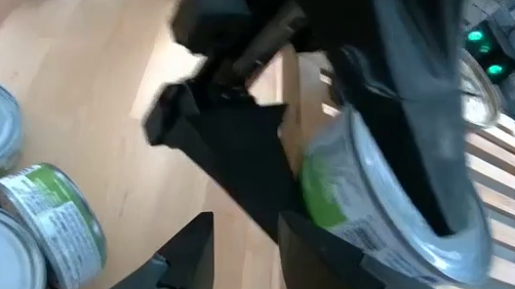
Prompt: Which way should the wrist camera pan, left or right, to push the green-labelled tuna tin near column 35, row 194 out of the image soonest?
Response: right

Prompt: To make the centring error on the green-labelled tuna tin near column 35, row 194 worse, should the camera be rotated left or right?
Response: right

